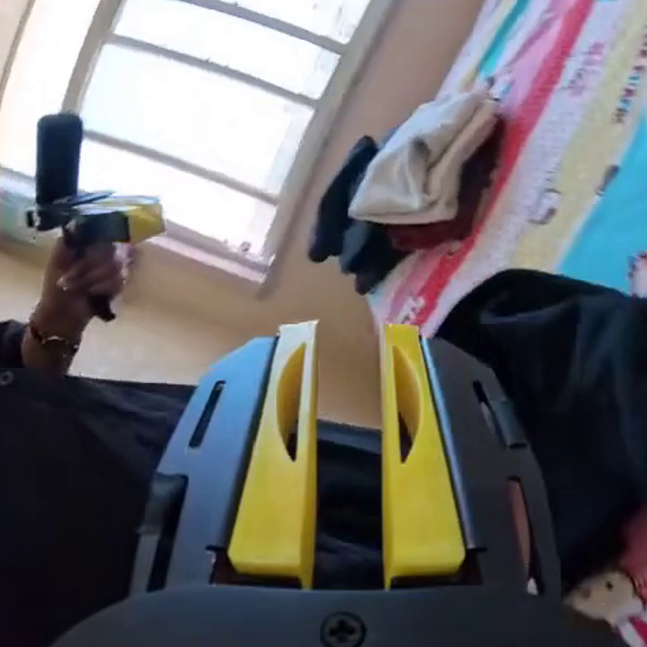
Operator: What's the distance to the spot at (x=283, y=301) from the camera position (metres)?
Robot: 2.18
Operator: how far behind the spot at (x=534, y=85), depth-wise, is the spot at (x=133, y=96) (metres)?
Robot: 1.15
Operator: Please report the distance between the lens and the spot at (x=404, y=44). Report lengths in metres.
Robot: 1.48
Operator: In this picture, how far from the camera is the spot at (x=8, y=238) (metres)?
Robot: 1.70
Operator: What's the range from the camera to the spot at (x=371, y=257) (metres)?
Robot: 1.07
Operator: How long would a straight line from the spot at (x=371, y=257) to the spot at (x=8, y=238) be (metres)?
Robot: 2.02
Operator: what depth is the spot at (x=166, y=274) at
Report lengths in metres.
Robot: 2.04
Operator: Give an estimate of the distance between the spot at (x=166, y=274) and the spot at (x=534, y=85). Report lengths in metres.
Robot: 1.94
